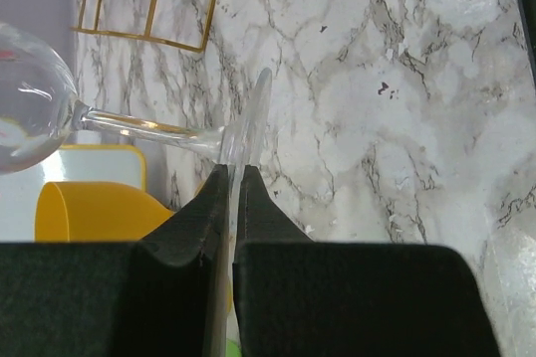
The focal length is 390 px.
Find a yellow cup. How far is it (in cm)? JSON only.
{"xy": [77, 211], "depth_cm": 29.1}
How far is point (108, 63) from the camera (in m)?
0.65
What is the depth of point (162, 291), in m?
0.04
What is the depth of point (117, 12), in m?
0.63
